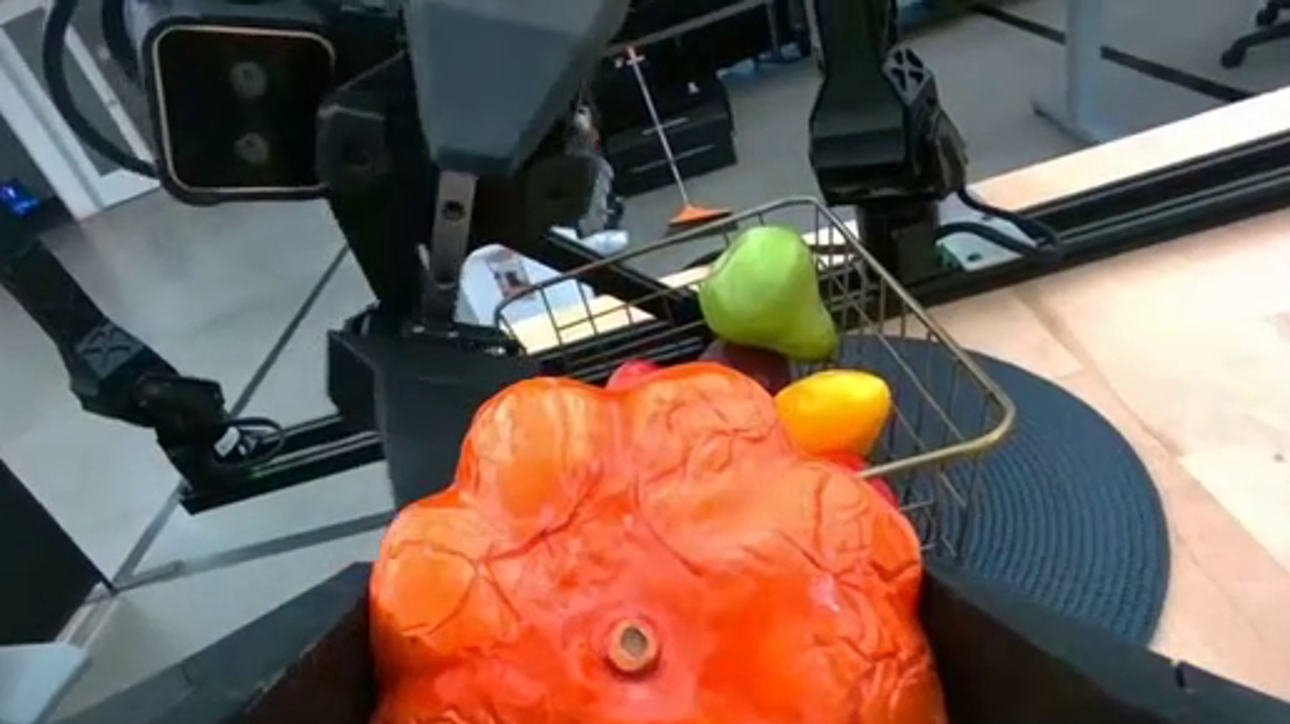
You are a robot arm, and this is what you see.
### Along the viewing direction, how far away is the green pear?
around 0.467 metres

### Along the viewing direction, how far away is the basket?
around 0.686 metres

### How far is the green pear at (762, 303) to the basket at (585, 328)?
around 0.241 metres

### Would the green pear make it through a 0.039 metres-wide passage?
nope

